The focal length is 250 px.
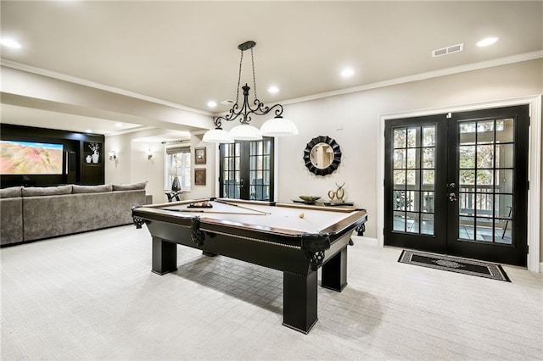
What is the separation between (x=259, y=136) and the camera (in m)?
2.78

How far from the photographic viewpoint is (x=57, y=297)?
2.46 meters

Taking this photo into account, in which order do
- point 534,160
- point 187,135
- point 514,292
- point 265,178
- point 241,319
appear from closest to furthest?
point 241,319
point 514,292
point 534,160
point 265,178
point 187,135

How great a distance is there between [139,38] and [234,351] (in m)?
3.15

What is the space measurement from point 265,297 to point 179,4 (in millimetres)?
2812

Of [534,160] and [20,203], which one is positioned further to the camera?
[20,203]

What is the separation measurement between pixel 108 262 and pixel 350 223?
3237 millimetres

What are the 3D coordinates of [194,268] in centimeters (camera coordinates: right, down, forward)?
(-98, 113, 322)

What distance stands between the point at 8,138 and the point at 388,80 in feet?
34.4

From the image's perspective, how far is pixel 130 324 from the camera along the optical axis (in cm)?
201

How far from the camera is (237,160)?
596cm

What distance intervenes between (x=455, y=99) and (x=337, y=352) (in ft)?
12.1

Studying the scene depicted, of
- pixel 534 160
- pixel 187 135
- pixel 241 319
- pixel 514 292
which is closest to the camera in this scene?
pixel 241 319

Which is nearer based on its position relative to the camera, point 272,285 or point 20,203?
point 272,285

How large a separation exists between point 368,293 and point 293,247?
4.30 feet

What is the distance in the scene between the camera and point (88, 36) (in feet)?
8.84

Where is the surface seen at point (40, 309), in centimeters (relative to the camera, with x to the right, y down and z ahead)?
(-205, 115, 223)

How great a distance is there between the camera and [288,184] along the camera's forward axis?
5062 millimetres

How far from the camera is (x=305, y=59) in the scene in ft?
10.7

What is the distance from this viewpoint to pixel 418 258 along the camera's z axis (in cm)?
361

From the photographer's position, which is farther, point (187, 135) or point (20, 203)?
point (187, 135)

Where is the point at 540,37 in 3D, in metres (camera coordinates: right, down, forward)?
(2.94, -1.56, 2.75)

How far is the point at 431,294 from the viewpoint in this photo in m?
2.55
